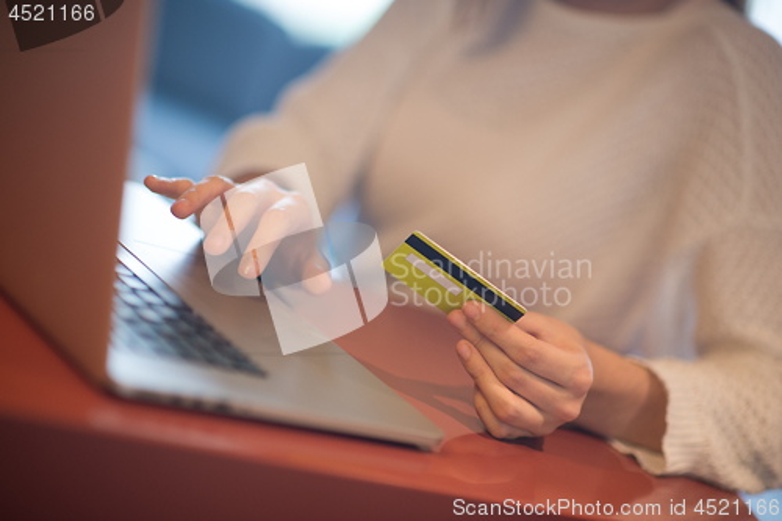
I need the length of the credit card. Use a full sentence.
Judging from the image, the credit card is about 8.2 centimetres long.
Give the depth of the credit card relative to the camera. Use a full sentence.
The range from the camera to the credit card is 32.0 centimetres.
